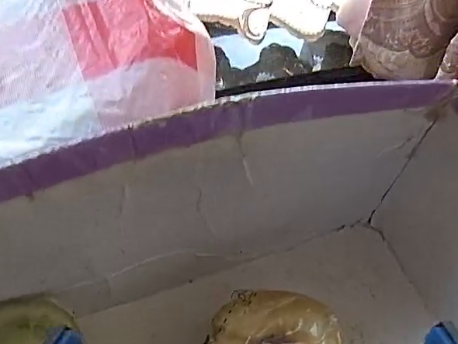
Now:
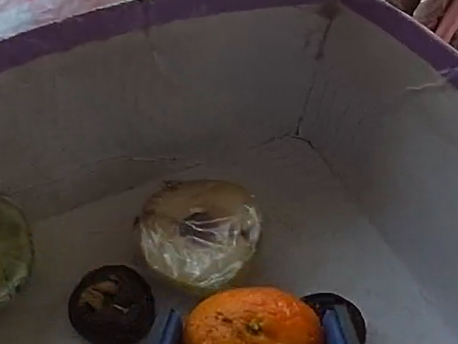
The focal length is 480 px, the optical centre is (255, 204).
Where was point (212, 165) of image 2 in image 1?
[278, 256]
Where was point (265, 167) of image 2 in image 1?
[334, 261]
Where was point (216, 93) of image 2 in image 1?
[299, 192]
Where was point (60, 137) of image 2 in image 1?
[121, 241]
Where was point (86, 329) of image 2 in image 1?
out of view
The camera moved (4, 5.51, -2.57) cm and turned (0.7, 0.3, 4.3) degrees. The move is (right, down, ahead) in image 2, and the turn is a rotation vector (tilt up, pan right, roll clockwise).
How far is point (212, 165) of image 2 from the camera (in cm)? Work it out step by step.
Match in image 1: (278, 256)
Lens distortion: small
Corrected for the turn = (278, 256) rotated by (-0.7, -0.3, -4.3) degrees = (280, 260)
Parallax in y = 260 - 165 = 95 px
Pixels from centre = 260 - 204 = 56 px
Depth = (focal length * move down - pixels from centre * move ahead) / parallax = (480 * 5.51 - 56 * (-2.57)) / 95 = (2644.8 - (-143.92)) / 95 = 2788.72 / 95 = 29.4 cm
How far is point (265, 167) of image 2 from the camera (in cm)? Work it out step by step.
Match in image 1: (334, 261)
Lens distortion: small
Corrected for the turn = (334, 261) rotated by (-0.7, -0.3, -4.3) degrees = (336, 261)
Parallax in y = 261 - 167 = 94 px
Pixels from centre = 261 - 204 = 57 px
Depth = (focal length * move down - pixels from centre * move ahead) / parallax = (480 * 5.51 - 57 * (-2.57)) / 94 = (2644.8 - (-146.49)) / 94 = 2791.29 / 94 = 29.7 cm
